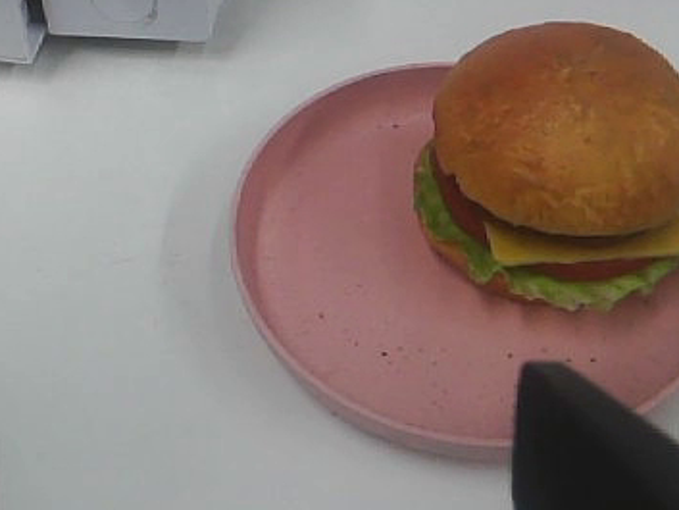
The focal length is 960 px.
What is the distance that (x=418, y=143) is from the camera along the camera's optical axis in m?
0.494

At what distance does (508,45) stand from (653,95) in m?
0.060

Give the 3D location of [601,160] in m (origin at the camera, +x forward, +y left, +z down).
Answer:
(0.373, -0.097, -0.036)

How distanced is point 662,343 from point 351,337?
4.99 inches

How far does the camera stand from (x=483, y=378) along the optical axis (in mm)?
415

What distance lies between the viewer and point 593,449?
103 mm

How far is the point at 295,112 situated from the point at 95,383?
0.165m

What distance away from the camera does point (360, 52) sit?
54.3 centimetres

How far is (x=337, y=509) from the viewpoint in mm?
380

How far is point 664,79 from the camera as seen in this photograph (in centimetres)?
38.4

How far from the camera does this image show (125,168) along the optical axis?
481mm

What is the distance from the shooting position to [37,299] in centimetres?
43.0

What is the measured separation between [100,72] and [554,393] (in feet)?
1.492

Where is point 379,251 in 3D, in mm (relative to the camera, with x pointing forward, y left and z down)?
(453, -19, -2)

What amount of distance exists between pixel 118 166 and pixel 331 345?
0.495 feet

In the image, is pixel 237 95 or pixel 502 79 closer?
pixel 502 79

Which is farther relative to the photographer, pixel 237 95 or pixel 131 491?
pixel 237 95

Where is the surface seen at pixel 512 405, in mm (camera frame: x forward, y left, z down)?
(407, -69, 60)

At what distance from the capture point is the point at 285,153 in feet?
1.547

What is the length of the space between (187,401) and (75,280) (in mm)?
83
